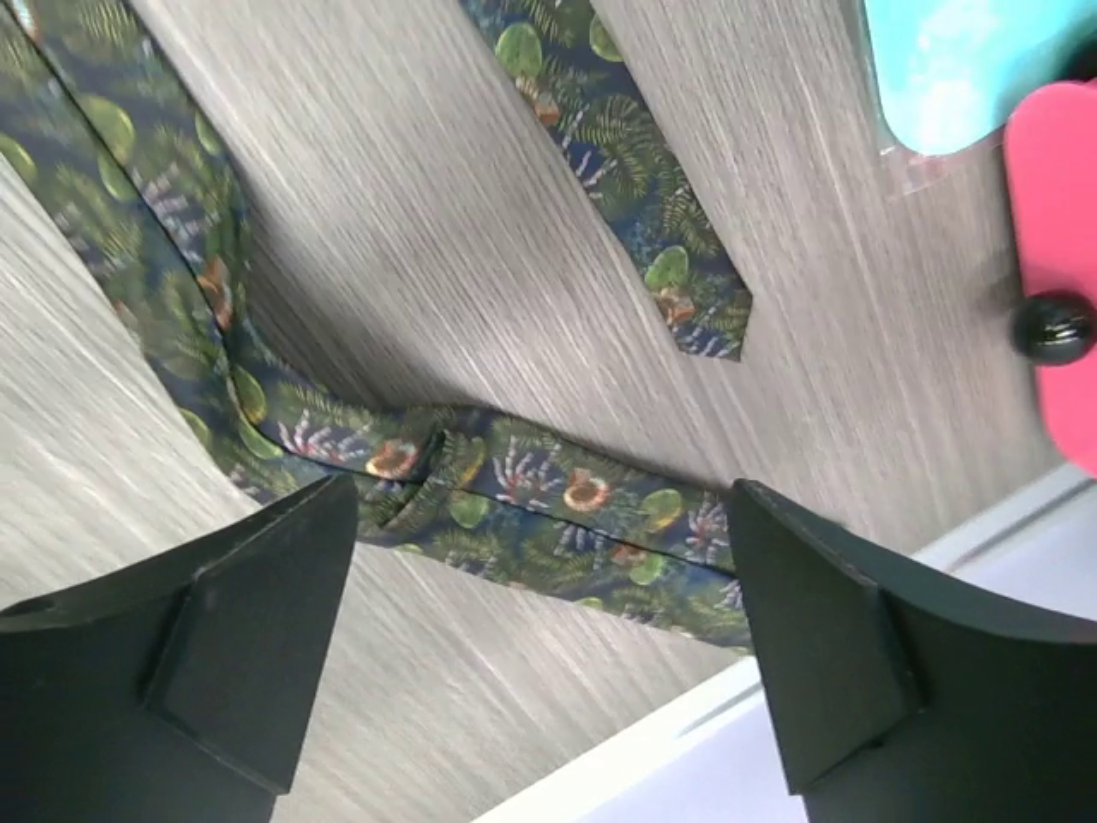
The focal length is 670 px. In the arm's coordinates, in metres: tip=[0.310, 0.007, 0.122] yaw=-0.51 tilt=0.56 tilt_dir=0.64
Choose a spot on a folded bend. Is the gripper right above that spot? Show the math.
Folded bend: at (515, 491)
Where the gripper would land: (468, 355)
Error right in the picture ≈ 0.017 m
Error up in the picture ≈ -0.058 m
Picture right, in the arm's axes = (cos(yaw), sin(yaw)) = (cos(-0.51), sin(-0.51)) = (0.873, -0.488)
Picture up, in the arm's axes = (-sin(yaw), cos(yaw)) = (0.488, 0.873)
Move = error right × picture right + error up × picture up = 0.017 × (0.873, -0.488) + (-0.058) × (0.488, 0.873) = (-0.013, -0.059) m
Target = tip + move = (0.310, 0.007) + (-0.013, -0.059) = (0.297, -0.052) m
Distance to move = √((-0.013)² + (-0.059)²) = 0.060 m
Lined up (within 0.02 m)? 0.060 ≥ 0.02, so no
